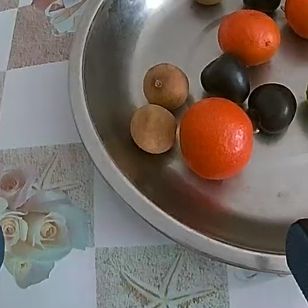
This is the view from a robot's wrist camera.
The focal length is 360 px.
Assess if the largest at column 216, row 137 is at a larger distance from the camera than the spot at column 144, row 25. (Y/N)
N
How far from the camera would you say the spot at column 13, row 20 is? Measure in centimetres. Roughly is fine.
The depth of the spot at column 13, row 20 is 25 cm.
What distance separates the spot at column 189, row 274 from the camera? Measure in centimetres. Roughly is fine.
From where the picture was taken, the spot at column 189, row 274 is about 17 cm away.
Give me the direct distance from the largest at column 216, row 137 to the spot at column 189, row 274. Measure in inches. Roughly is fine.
The largest at column 216, row 137 and the spot at column 189, row 274 sit about 3 in from each other.
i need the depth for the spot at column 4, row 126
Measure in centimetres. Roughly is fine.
The spot at column 4, row 126 is at a depth of 22 cm.
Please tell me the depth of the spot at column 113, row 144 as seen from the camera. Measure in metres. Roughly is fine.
The distance from the camera to the spot at column 113, row 144 is 0.18 m.
